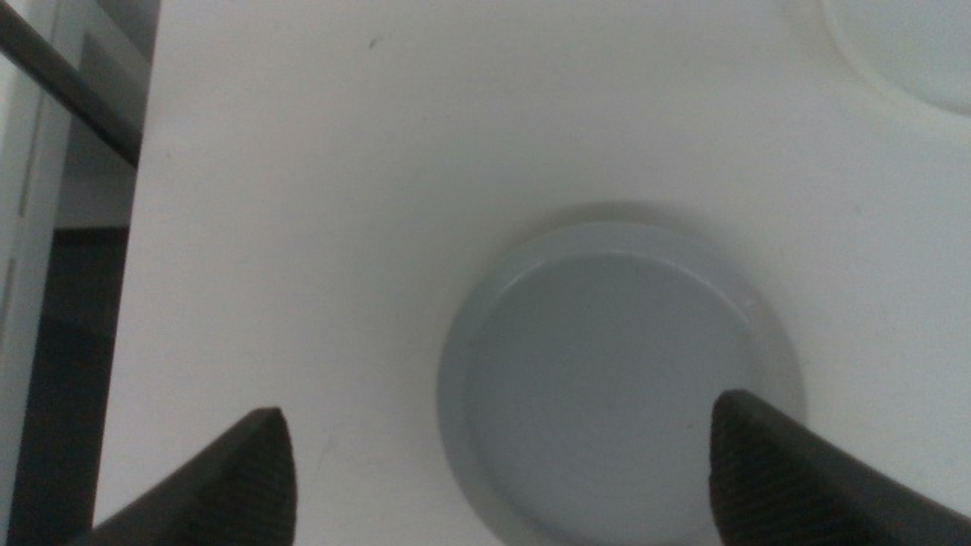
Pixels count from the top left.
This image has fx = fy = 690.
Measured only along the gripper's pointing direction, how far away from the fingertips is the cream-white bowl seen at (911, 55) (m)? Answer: 0.347 m
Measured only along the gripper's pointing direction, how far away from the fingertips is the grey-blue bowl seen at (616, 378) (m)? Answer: 0.218 m
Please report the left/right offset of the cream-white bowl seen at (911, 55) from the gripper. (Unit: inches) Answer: right by 10.3 in
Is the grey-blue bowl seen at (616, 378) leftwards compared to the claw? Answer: no
